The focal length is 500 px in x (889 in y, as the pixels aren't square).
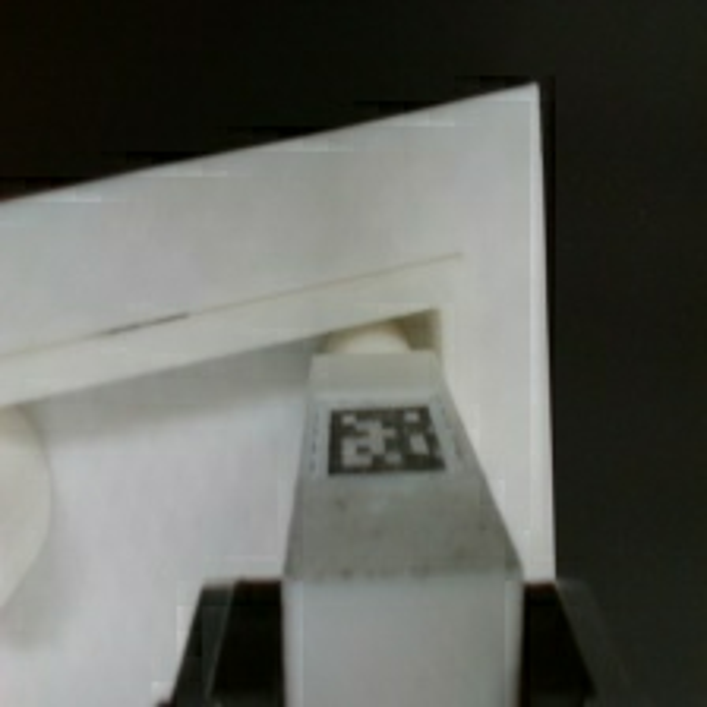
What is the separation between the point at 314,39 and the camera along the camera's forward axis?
14.2 centimetres

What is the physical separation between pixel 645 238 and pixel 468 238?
0.219 ft

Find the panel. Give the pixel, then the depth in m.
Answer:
(190,317), 0.123 m

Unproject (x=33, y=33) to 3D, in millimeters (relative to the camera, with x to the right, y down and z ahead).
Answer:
(-91, -49, 139)

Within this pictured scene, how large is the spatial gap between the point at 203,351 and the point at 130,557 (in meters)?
0.059

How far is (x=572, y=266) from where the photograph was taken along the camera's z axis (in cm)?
15.2

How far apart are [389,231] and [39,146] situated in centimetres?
10.2

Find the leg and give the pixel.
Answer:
(389, 475)

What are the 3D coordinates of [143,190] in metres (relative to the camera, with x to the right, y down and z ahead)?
(-0.051, -0.021, 0.120)

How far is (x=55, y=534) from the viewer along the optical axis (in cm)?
15.5

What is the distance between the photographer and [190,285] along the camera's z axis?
12.3 centimetres

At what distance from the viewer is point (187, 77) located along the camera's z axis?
0.142 metres

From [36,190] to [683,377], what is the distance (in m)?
0.198

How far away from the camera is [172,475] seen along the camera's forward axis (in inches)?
6.07

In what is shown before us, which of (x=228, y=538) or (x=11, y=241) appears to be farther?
(x=228, y=538)

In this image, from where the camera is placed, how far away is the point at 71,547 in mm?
156

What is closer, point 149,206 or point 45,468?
point 149,206

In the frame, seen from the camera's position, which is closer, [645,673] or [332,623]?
[332,623]

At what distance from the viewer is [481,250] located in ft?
0.406
